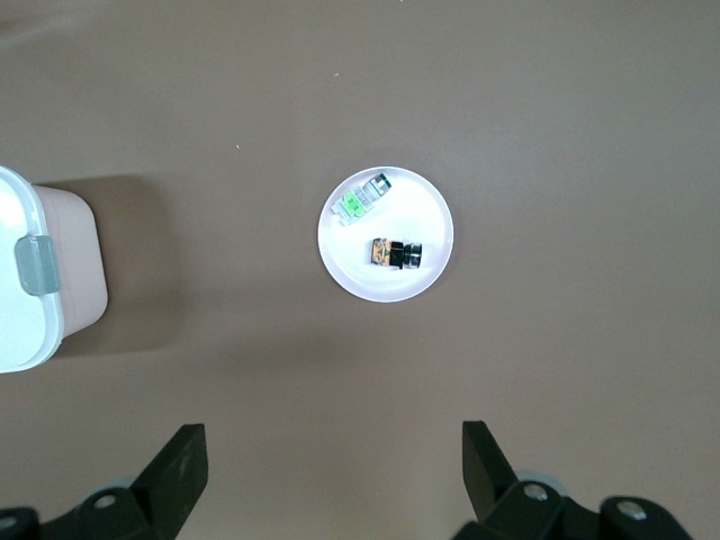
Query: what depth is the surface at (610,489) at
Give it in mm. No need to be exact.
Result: 644 millimetres.
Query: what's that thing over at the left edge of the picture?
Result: it's a white plastic box with a lid and a grey clip.
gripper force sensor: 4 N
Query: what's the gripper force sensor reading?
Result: 4 N
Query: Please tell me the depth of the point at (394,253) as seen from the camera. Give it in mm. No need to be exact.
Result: 588 millimetres.
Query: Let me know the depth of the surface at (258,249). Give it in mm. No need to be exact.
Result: 622 millimetres.
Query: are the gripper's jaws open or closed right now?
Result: wide open
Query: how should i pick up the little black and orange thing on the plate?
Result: grip it gently across its narrow sides and lift straight up so you don't tip the plate.
